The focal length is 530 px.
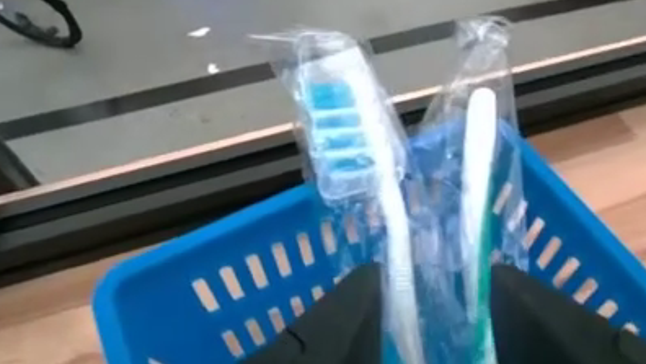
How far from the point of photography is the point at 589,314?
7.4 cm

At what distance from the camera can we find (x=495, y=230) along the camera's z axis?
117 mm

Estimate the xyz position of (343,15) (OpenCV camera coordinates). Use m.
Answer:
(0.067, -0.506, 1.631)

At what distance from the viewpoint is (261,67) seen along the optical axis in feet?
4.951

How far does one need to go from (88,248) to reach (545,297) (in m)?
0.155

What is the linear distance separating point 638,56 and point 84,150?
1.352m

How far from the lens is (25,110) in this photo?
1.464m

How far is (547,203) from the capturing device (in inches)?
5.20

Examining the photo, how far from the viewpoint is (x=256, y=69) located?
1506 mm

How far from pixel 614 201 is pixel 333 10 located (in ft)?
5.103

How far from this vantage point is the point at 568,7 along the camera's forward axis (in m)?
1.596

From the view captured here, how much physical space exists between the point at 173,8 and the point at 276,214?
170.6 centimetres

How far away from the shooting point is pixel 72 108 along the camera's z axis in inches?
57.37

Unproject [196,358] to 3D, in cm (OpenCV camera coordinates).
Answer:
(-3.3, 4.6, 14.2)

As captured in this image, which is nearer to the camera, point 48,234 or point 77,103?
point 48,234

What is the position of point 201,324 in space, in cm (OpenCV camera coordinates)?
(-3.1, 3.7, 14.0)

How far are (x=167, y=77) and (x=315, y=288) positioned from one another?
1449 mm

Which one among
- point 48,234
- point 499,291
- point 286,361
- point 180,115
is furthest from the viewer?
point 180,115

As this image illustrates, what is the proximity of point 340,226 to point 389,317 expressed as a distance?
0.025 metres

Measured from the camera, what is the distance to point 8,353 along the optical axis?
0.176 m

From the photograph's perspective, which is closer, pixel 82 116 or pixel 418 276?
pixel 418 276

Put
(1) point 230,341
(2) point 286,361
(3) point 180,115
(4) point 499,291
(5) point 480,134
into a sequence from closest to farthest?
(2) point 286,361, (4) point 499,291, (5) point 480,134, (1) point 230,341, (3) point 180,115
